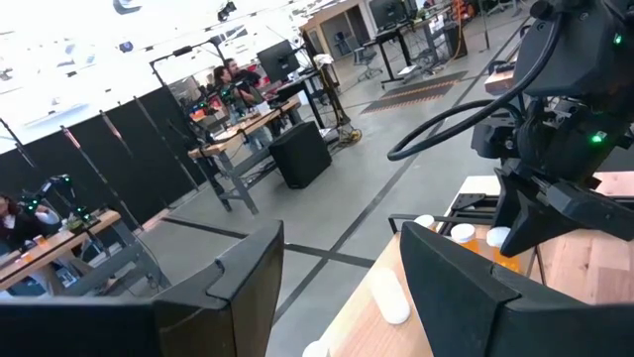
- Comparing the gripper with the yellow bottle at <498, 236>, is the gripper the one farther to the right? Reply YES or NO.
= NO.
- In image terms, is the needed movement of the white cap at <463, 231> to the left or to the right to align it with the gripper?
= left
